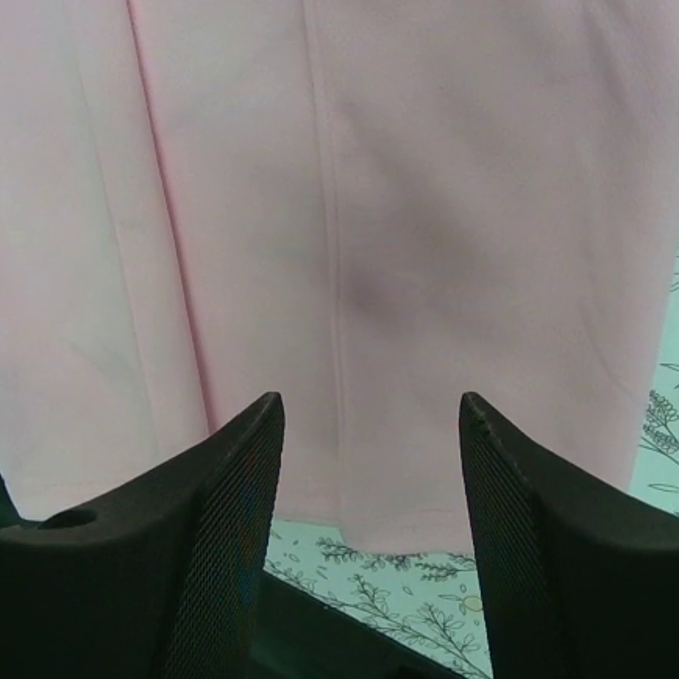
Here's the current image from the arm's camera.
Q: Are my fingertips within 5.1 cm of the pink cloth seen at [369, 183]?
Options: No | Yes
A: No
